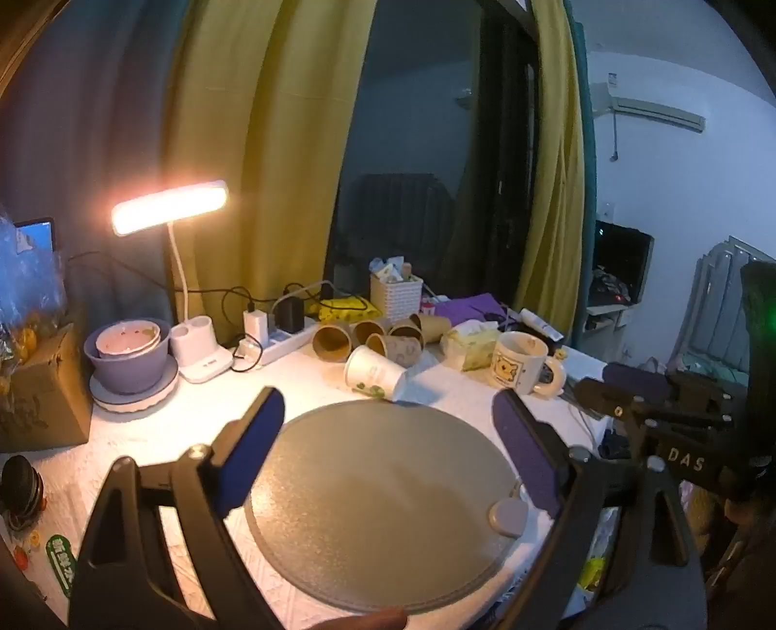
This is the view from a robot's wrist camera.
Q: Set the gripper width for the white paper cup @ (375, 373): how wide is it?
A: Roughly 84 mm.
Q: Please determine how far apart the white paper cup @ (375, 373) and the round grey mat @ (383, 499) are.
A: Roughly 191 mm.
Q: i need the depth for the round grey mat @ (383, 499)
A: Roughly 270 mm.
